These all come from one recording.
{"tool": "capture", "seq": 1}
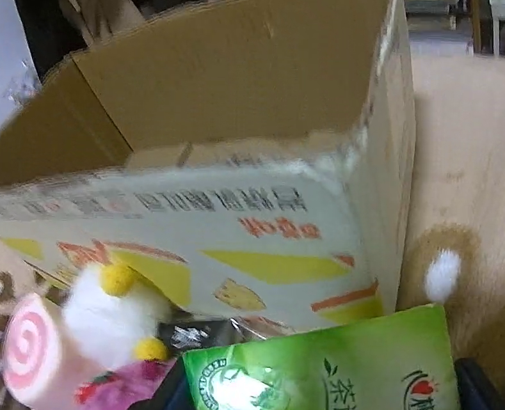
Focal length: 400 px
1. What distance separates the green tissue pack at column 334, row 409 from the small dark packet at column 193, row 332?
Approx. 0.11 m.
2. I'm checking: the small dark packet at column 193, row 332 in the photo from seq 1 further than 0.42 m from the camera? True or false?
False.
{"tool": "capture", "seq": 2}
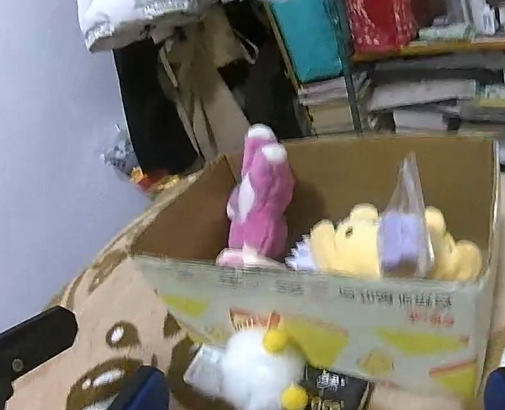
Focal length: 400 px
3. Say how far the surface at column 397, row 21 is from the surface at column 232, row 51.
Approx. 0.51 m.
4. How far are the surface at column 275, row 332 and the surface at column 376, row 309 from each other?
Approx. 0.08 m.
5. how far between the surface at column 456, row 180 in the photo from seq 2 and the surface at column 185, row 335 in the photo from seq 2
Approx. 0.27 m.
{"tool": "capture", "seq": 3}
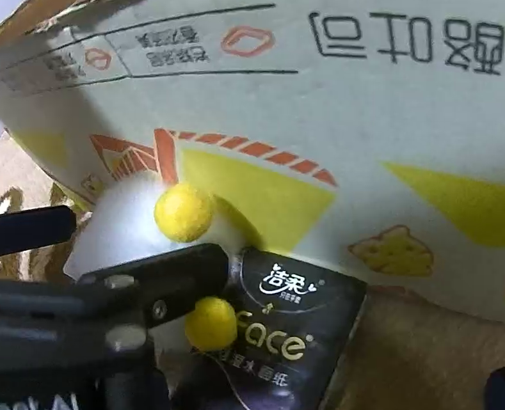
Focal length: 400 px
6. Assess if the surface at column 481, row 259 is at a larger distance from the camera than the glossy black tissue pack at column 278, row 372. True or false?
False.
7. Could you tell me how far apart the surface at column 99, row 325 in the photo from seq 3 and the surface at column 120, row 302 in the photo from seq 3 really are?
Approx. 0.01 m.
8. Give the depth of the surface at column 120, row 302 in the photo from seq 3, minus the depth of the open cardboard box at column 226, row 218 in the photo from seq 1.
-0.04 m.
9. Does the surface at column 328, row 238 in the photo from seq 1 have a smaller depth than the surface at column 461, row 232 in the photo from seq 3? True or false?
False.
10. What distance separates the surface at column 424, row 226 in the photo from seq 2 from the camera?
Approx. 0.18 m.
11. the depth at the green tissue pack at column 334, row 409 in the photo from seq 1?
Approx. 0.09 m.
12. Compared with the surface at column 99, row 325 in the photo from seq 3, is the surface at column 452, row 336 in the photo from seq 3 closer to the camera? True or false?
False.
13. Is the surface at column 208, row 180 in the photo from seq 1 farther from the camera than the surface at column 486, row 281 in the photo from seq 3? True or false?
True.
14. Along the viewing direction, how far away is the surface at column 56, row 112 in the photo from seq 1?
Approx. 0.27 m.
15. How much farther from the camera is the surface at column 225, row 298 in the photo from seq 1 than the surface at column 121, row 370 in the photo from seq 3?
0.11 m.
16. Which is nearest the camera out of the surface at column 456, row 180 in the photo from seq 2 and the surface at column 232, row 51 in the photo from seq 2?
The surface at column 456, row 180 in the photo from seq 2.
